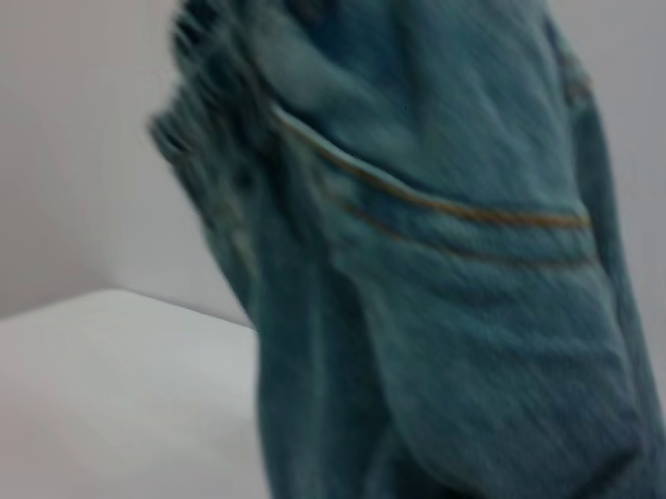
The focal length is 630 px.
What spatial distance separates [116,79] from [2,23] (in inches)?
6.53

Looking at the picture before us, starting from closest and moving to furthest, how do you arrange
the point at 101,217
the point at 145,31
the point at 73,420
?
1. the point at 73,420
2. the point at 145,31
3. the point at 101,217

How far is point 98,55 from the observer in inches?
23.33

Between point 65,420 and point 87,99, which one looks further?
point 87,99

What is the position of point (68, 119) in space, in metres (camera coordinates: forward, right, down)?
(0.643, -0.275, -0.134)

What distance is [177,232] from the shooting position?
613 mm

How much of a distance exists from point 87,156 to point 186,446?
0.360m

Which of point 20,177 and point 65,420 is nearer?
point 65,420

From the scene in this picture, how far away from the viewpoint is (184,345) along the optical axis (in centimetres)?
57.1

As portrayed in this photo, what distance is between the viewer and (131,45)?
1.859 ft

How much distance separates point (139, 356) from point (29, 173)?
28.8cm

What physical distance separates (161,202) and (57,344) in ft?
0.536

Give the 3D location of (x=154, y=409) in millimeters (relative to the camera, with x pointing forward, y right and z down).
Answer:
(462, -135, 115)

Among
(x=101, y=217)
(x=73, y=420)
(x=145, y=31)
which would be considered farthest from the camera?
(x=101, y=217)

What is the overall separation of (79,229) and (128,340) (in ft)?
0.561

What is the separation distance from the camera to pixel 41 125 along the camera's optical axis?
2.191 feet

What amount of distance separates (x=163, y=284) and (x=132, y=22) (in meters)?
0.252

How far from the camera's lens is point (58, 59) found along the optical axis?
0.622 meters

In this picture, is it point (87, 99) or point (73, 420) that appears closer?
point (73, 420)

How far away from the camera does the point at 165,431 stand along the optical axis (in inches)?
16.92

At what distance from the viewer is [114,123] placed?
0.609m

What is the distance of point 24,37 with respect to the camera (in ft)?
2.091

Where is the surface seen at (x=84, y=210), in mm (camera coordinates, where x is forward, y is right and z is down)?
(678, -272, -44)
